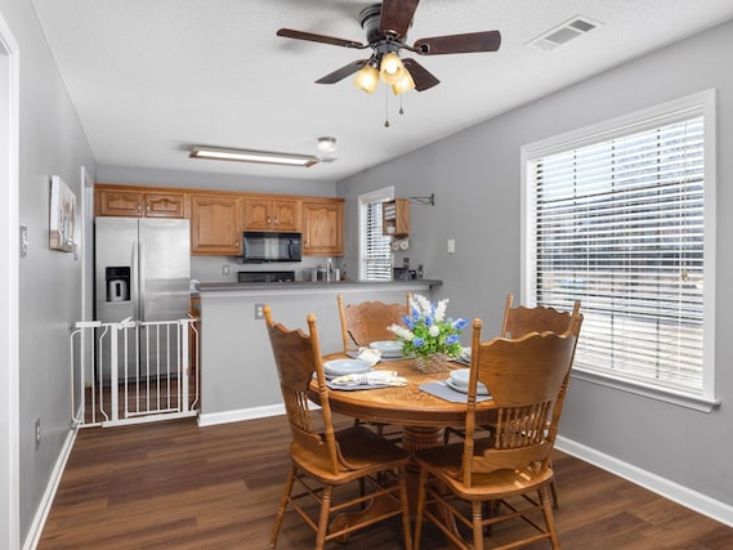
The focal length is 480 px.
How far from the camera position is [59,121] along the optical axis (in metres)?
2.86

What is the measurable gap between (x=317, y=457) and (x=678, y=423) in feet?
6.48

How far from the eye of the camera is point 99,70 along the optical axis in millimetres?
2884

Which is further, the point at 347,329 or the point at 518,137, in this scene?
the point at 518,137

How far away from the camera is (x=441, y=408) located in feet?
5.75

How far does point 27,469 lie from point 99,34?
7.00ft

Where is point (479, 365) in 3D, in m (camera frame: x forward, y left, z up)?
(1.67, -0.40, -0.32)

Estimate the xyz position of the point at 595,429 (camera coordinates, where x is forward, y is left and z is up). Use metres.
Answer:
(3.04, -1.45, -0.98)

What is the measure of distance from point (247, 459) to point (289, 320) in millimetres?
1246

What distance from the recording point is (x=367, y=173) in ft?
19.6

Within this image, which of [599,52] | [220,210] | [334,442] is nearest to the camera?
[334,442]

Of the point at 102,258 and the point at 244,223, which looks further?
the point at 244,223

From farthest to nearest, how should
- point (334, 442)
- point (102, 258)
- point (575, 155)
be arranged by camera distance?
1. point (102, 258)
2. point (575, 155)
3. point (334, 442)

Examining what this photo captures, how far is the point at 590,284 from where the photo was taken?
3.16 meters

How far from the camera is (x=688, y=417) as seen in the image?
255cm

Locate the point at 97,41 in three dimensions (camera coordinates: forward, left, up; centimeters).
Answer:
(252, 145, 125)

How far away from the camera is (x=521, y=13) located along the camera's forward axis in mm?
2299

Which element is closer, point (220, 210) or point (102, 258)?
point (102, 258)

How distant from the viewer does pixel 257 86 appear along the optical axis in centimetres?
318

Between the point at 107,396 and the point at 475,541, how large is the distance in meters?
4.13

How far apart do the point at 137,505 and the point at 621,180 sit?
3.30 m

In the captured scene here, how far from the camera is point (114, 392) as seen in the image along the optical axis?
3560 mm

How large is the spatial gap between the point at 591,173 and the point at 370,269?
3.31 metres
